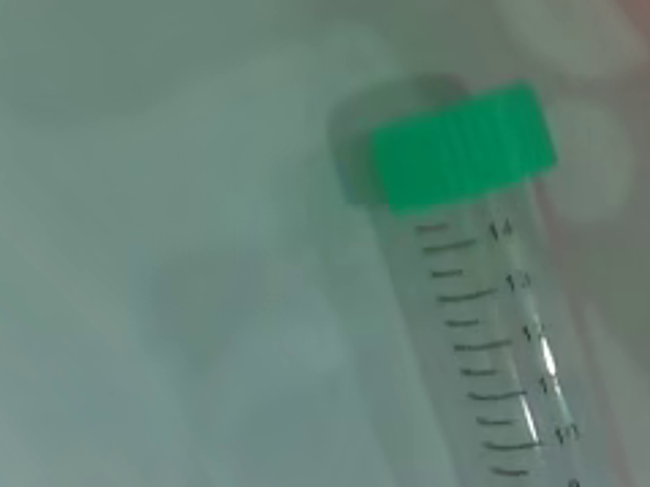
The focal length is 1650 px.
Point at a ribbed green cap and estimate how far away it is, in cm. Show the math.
Position in the image: (480, 145)
Opposite edges: (376, 179), (544, 125)
Size in pixels = sqrt((544 - 376)**2 + (179 - 125)**2) = 176 px
True size ~ 2.0 cm
Depth = focal length * true size / size in pixels = 1650 * 2.0 / 176 = 18.8 cm
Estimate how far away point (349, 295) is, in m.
0.186
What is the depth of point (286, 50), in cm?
18.6
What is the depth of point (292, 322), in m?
0.183
